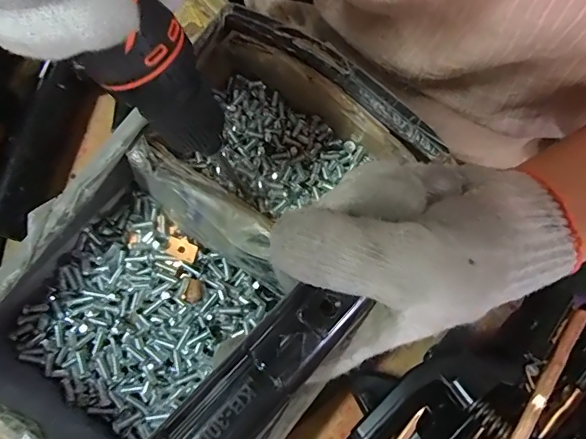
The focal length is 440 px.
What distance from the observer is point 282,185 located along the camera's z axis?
281 millimetres

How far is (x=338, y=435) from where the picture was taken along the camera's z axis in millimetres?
266

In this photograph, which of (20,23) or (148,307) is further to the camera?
(148,307)

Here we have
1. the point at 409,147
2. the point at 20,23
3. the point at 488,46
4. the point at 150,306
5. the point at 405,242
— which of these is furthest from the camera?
the point at 150,306

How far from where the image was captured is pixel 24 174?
11.09 inches

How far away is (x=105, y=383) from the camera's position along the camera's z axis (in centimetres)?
26.6

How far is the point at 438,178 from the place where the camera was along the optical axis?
19.4 cm

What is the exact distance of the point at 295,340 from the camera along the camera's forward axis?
17.2cm

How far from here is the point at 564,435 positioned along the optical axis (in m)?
0.213

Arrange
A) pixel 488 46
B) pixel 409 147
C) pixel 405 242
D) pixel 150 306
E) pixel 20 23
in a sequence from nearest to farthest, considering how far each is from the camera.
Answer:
pixel 20 23 < pixel 405 242 < pixel 488 46 < pixel 409 147 < pixel 150 306

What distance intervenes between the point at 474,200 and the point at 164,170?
0.166 metres

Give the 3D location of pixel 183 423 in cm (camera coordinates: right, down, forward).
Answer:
(-4.1, 7.7, 16.9)

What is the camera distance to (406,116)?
0.826ft

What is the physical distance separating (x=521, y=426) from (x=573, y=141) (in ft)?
0.470

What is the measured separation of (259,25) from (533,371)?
22.9cm

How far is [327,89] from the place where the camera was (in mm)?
261

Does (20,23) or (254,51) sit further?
(254,51)

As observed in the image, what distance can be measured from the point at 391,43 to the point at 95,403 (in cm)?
27.9

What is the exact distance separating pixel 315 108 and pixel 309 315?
0.518 feet

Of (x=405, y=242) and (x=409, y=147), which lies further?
(x=409, y=147)

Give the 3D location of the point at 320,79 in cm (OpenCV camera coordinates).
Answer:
(1.6, -8.3, 26.1)

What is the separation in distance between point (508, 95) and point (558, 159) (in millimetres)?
57

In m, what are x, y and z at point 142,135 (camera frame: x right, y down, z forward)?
(-0.085, -0.047, 0.252)
